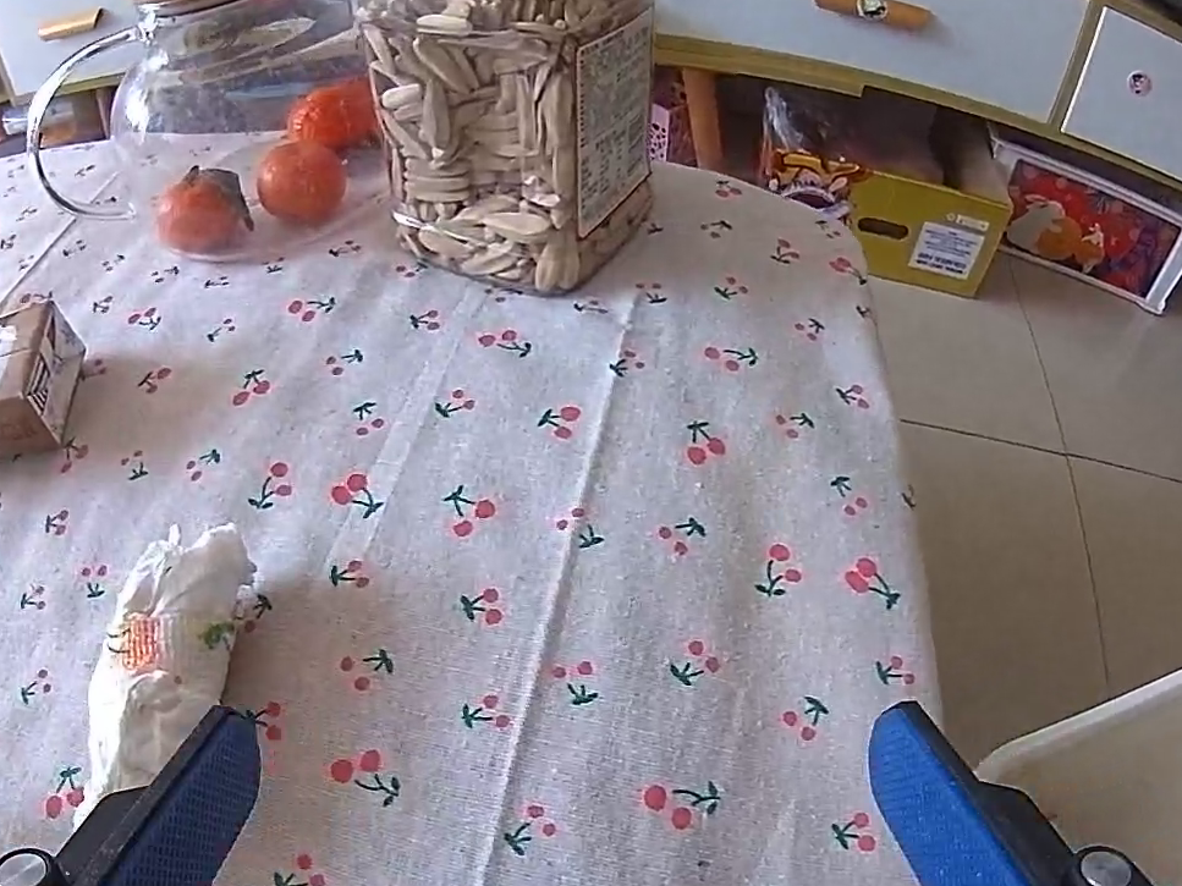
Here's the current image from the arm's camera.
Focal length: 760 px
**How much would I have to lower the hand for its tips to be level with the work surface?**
approximately 6.0cm

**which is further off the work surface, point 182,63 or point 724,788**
point 182,63

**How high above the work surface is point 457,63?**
approximately 9.0cm

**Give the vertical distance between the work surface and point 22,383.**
approximately 3.2cm

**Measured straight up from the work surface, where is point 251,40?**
approximately 9.3cm

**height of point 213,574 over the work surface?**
approximately 2.3cm

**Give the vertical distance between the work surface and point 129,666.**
approximately 2.5cm

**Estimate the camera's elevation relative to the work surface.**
approximately 18.8cm

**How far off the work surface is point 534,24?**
approximately 10.7cm

